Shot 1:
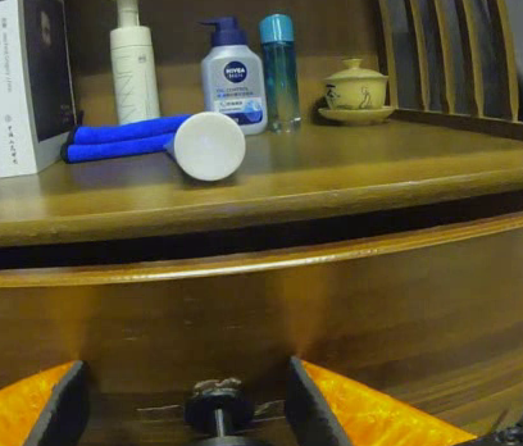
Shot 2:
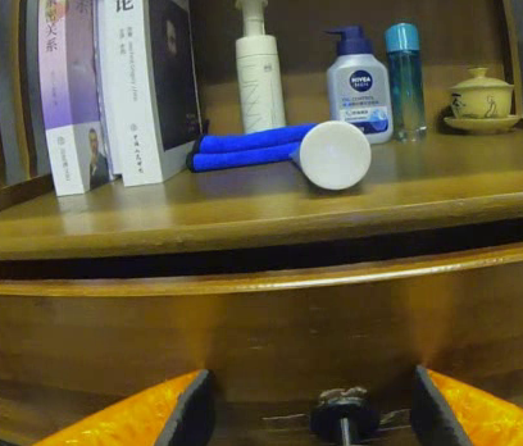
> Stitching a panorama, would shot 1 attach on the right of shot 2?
yes
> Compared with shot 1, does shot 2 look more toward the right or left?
left
